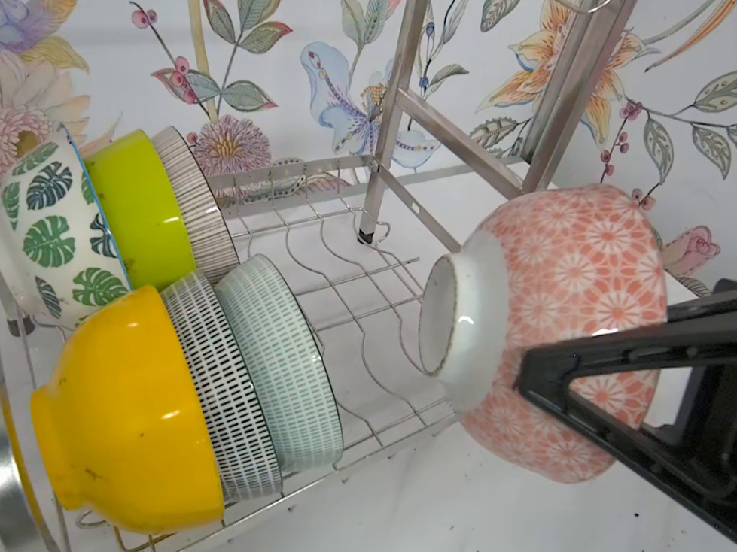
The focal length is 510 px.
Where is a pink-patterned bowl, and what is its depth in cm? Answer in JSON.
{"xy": [567, 277], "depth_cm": 16.8}
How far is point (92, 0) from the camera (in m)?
0.390
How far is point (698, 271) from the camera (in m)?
0.633
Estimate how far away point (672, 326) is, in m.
0.154
